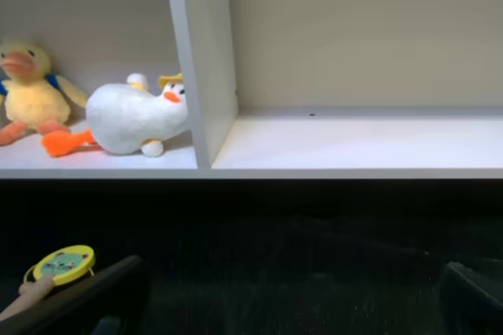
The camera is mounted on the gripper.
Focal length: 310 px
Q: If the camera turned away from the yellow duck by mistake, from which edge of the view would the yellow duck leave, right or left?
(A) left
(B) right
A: (A)
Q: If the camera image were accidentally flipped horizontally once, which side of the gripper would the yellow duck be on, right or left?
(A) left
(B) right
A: (B)
